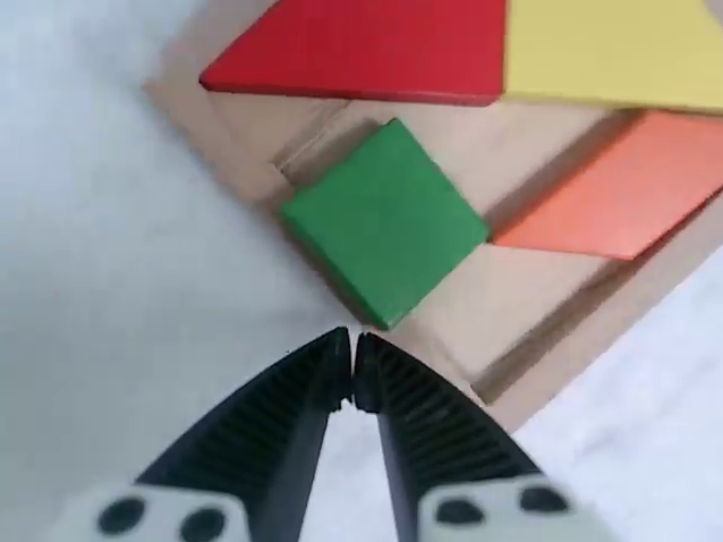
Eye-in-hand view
[request] The surface at <521, 513> and the surface at <553, 451>: which of them is farther from the lens?
[reply] The surface at <553, 451>.
[request] How far from the camera would you say the surface at <512, 476> is? In centimetres, please.
[reply] About 8.0 cm.
[request] Report the depth value at the surface at <163, 41>. In centimetres, please.
[reply] About 12.4 cm.
[request] Tell me the distance from the viewpoint to the surface at <700, 187>. In centimetres, please.
[reply] About 12.3 cm.
[request] At what distance from the camera does the surface at <556, 90> appear? In centimetres, please.
[reply] About 11.9 cm.
[request] distance from camera to the surface at <607, 373>? In centimetres, please.
[reply] About 13.7 cm.
